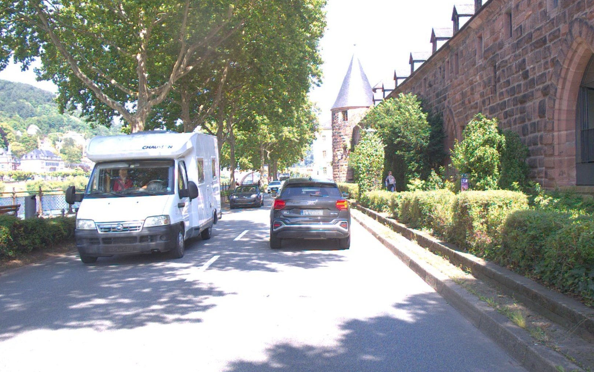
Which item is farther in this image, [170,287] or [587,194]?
[587,194]

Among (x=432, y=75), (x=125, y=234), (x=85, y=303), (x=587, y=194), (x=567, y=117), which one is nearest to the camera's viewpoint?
(x=85, y=303)

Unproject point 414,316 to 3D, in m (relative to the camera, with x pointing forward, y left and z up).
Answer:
(6.74, -1.34, -1.42)

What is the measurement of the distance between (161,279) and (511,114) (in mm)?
19467

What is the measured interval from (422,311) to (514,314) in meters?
1.45

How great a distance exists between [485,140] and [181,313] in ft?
58.7

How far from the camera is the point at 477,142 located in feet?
73.4

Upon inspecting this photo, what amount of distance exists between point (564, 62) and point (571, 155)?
3108 millimetres

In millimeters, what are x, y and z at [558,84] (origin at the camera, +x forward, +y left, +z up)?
(20255, -9123, 3380)

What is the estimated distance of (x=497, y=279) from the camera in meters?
7.32

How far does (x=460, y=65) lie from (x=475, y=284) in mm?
26627

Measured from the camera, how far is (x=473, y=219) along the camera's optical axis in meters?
9.04

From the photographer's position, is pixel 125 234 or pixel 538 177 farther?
pixel 538 177

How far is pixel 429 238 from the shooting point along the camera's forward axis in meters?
11.5

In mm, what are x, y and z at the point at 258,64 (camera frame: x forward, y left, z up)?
(44247, 2850, 8671)

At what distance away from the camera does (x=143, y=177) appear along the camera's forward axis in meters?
15.5

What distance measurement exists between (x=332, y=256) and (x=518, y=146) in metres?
12.9

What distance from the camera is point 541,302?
19.5ft

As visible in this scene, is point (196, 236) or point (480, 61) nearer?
point (196, 236)

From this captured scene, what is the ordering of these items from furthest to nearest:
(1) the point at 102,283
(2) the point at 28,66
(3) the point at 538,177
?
(2) the point at 28,66 > (3) the point at 538,177 > (1) the point at 102,283

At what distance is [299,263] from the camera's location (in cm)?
1084

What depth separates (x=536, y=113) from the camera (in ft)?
72.5

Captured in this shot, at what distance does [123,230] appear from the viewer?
1162 centimetres
